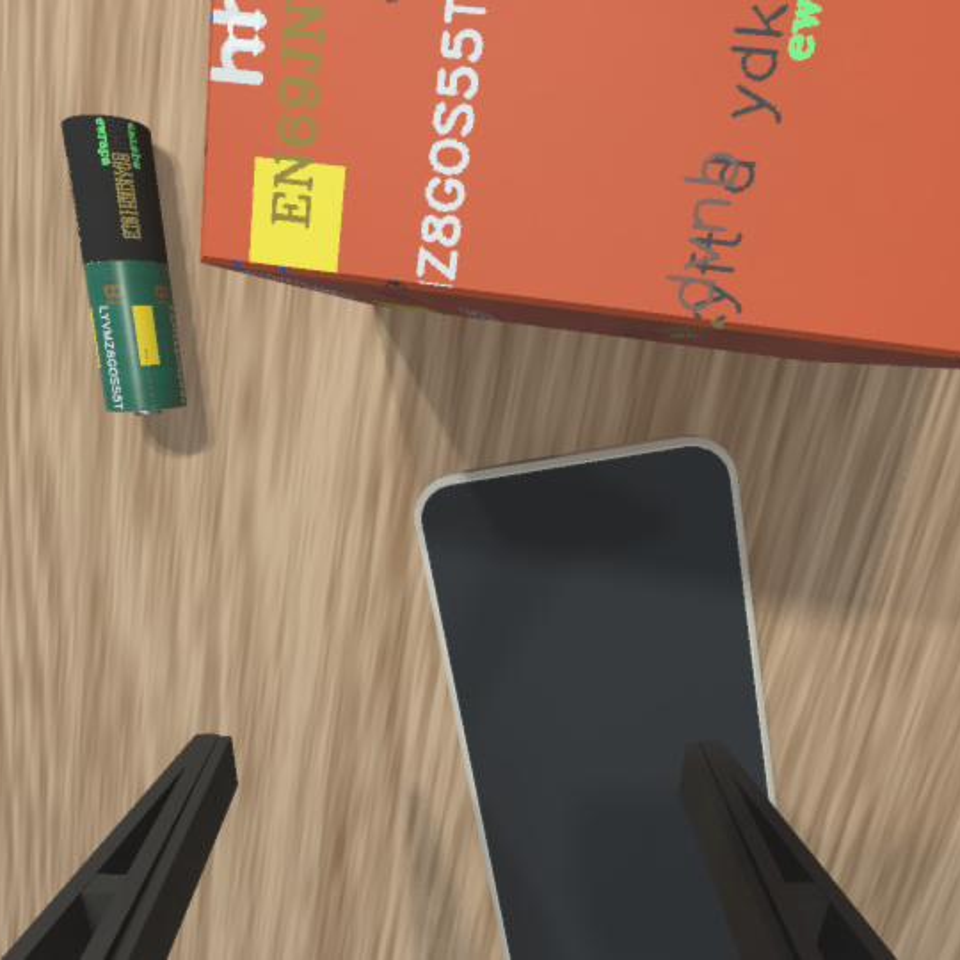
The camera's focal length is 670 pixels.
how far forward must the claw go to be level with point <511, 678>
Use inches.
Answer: 2.4in ahead.
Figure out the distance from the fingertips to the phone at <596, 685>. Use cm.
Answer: About 7.5cm straight-line.
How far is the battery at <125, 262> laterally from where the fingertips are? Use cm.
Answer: Best guess: 7.7cm left.
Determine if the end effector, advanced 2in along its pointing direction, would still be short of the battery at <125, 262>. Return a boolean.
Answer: True
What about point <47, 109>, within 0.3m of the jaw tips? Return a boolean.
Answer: True
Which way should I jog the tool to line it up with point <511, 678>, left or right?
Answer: I'm going with right.
